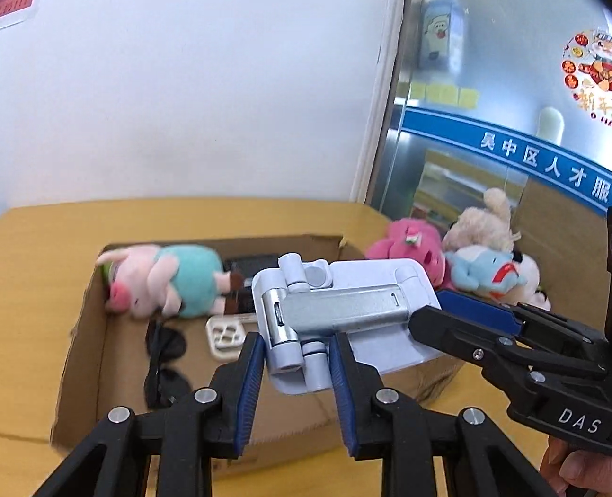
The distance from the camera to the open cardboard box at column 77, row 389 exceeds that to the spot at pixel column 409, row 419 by 12.1 cm.
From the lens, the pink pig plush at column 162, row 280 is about 33.4 cm away.
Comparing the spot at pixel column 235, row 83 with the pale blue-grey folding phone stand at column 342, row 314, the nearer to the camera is the pale blue-grey folding phone stand at column 342, row 314.
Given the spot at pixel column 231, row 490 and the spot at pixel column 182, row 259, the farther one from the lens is the spot at pixel column 182, row 259.
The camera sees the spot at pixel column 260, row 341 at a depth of 11.1 cm.
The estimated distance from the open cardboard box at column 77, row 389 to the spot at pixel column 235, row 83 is 87.5 cm.
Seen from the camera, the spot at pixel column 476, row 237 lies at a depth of 63.3 cm.
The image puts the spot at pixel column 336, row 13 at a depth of 77.1 cm.
